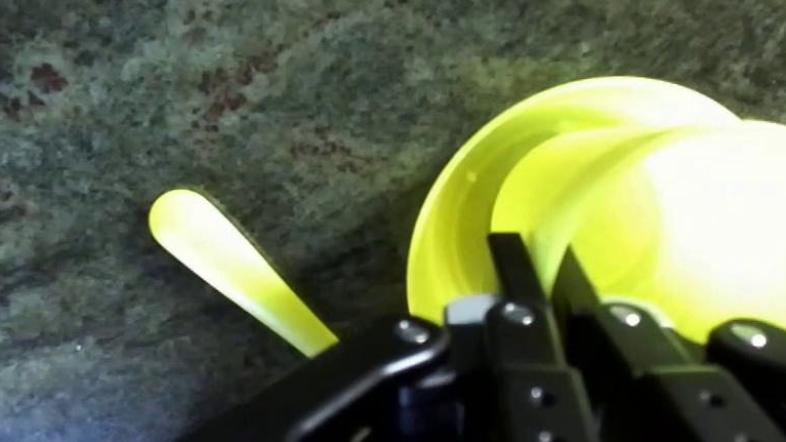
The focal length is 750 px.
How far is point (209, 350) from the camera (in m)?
0.276
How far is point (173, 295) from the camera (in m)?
0.270
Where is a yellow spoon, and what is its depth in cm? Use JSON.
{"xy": [198, 234], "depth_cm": 26.0}
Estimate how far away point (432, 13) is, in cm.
25.1
